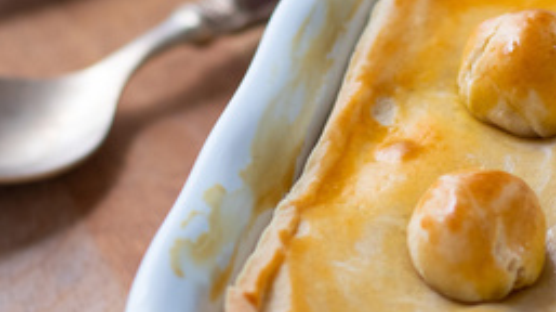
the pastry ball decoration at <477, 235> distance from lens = 0.38 m.
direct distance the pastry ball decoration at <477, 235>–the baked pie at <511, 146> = 0.04 m.
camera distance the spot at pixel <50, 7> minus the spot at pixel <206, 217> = 0.14 m.
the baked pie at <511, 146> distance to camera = 0.42 m.
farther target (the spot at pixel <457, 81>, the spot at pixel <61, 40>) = The spot at pixel <61, 40>.
